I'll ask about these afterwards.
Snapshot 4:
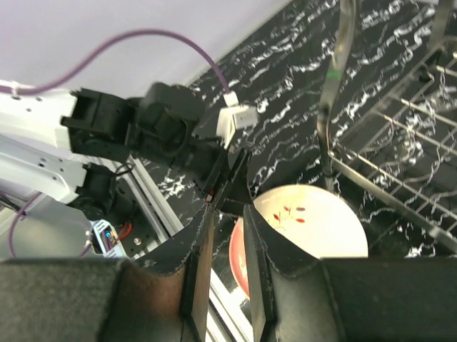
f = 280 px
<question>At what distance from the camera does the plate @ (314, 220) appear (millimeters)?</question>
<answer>445 mm</answer>
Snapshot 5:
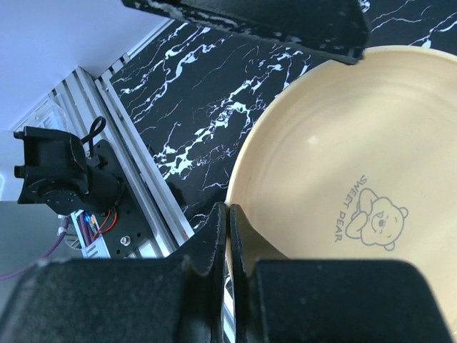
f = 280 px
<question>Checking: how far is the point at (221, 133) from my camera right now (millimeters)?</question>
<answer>398 mm</answer>
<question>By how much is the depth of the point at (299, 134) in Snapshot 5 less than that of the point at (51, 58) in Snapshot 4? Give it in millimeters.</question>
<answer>450 mm</answer>
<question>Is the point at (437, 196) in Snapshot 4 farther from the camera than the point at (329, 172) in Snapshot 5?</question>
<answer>yep</answer>
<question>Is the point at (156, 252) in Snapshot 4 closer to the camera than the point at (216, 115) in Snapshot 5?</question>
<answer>yep</answer>
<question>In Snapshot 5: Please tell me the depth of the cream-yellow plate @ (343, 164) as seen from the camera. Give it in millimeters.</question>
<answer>172 mm</answer>
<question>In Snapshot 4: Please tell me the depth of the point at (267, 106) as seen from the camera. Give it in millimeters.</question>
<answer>613 mm</answer>
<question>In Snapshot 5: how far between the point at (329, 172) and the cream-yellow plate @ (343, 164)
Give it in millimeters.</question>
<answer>10 mm</answer>
